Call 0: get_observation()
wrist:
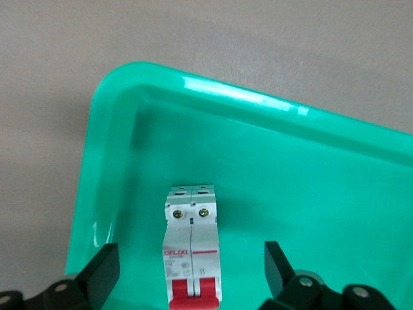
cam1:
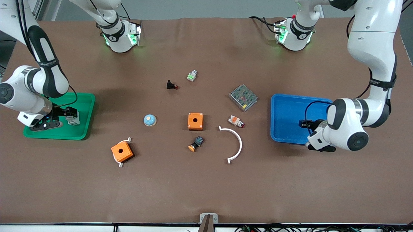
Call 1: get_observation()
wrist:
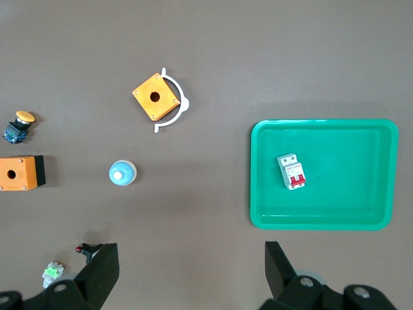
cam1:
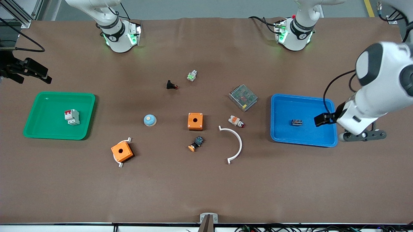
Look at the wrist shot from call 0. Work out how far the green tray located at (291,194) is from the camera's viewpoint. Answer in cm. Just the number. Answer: 21.5
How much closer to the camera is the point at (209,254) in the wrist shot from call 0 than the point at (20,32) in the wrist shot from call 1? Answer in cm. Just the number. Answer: 44.6
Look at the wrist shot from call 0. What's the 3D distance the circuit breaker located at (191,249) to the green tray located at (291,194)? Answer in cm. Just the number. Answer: 10.5
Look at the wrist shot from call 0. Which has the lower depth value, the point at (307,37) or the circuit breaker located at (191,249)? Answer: circuit breaker located at (191,249)
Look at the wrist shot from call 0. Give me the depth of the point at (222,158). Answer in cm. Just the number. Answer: 20.7
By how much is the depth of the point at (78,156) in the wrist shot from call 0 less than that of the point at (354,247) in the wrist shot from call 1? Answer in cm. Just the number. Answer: 41.9
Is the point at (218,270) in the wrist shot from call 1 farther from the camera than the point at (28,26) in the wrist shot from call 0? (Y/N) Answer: Y
